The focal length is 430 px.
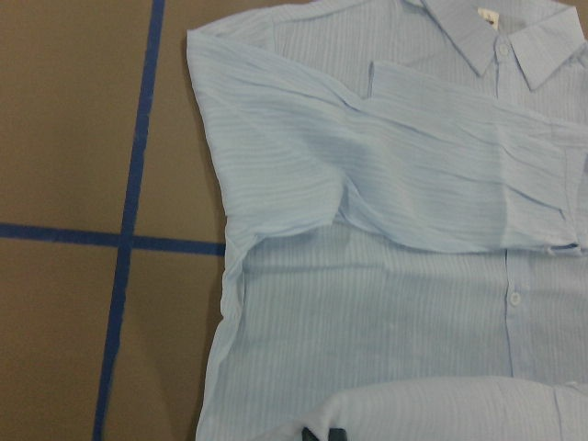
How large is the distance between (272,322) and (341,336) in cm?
5.8

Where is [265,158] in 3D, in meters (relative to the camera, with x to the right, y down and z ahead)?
(-0.024, -0.054, 0.359)

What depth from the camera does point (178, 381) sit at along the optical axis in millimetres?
307

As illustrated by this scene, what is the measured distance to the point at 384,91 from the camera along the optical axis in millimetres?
404

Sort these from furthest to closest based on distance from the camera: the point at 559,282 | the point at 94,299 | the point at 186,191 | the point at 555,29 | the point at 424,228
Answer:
the point at 555,29
the point at 559,282
the point at 424,228
the point at 186,191
the point at 94,299

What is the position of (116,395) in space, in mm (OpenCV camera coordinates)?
(-123, 119, 294)

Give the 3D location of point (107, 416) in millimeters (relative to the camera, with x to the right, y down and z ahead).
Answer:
(-127, 132, 290)

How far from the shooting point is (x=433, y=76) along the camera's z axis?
423 millimetres

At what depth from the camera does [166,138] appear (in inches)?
13.40

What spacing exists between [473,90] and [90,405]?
436 millimetres

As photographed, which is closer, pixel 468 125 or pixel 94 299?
pixel 94 299

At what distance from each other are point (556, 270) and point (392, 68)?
25.1cm

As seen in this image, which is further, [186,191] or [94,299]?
[186,191]

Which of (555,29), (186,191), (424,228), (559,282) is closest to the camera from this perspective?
(186,191)

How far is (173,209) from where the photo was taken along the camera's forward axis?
33.0cm

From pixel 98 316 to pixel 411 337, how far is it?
0.245 metres

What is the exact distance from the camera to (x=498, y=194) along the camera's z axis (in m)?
0.413

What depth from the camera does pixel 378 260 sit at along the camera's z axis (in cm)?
36.6

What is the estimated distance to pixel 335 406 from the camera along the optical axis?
0.655 ft

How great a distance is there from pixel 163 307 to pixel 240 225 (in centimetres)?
8.4

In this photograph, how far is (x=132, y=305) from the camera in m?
0.309

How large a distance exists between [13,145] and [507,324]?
1.413ft
